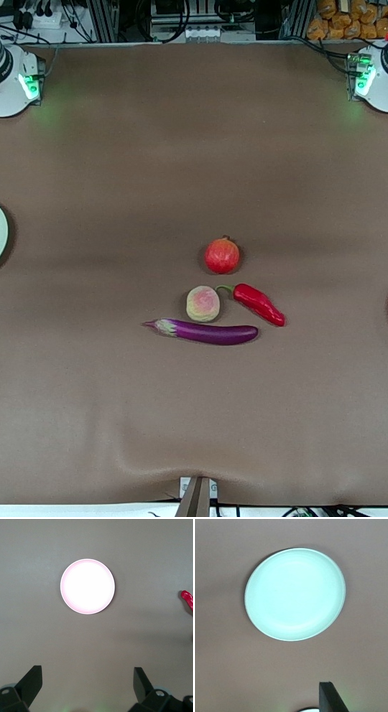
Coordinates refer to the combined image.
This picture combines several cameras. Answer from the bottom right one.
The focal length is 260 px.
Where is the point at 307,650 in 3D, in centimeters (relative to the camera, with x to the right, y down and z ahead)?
(3.8, 8.9, 68.4)

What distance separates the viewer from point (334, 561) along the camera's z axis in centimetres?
58.5

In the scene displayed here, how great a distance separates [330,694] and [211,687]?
610 mm

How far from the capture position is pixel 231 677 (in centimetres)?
67.9

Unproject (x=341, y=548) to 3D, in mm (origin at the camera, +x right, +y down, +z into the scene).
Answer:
(110, -148, 574)

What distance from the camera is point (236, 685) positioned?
2.277 feet

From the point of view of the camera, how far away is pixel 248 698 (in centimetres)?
72.2

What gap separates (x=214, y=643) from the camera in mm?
622

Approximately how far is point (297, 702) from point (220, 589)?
40.4 centimetres

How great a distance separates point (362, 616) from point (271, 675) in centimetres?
27.8

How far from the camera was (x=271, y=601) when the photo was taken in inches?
23.46

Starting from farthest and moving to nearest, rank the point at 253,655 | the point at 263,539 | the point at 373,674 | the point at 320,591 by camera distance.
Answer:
the point at 373,674, the point at 253,655, the point at 320,591, the point at 263,539

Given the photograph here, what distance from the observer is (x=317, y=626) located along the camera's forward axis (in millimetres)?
641

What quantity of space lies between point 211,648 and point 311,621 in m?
0.25

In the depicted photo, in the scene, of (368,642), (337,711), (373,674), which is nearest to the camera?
(337,711)

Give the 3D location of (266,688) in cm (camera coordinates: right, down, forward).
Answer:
(-7.0, 20.0, 71.9)

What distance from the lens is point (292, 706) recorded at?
2.508 feet

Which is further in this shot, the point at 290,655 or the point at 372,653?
the point at 372,653

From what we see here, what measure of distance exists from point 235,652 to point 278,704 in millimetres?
217

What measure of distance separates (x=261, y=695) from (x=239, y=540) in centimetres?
42.9

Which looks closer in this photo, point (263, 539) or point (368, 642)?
point (263, 539)

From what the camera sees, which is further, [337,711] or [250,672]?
[250,672]

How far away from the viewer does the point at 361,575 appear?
614 millimetres
